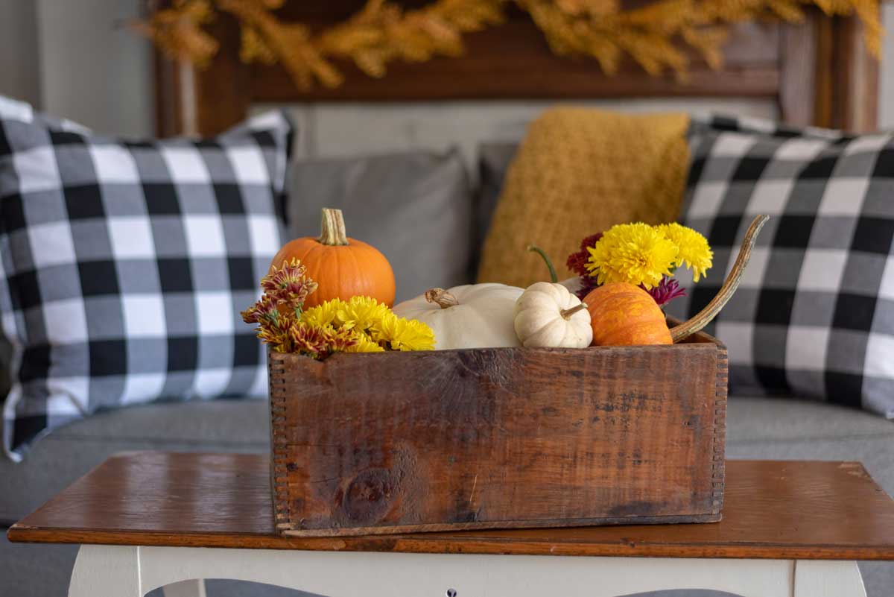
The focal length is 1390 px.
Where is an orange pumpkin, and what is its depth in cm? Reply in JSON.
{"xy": [340, 264], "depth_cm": 136.4}
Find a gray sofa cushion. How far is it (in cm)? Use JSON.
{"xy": [393, 211], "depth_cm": 232.6}
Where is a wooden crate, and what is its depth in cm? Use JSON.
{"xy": [498, 438], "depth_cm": 125.9}
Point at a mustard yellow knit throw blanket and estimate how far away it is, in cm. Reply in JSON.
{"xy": [582, 186], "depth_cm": 227.8}
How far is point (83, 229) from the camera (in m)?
2.009
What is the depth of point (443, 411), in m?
1.250
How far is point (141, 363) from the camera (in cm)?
200.4
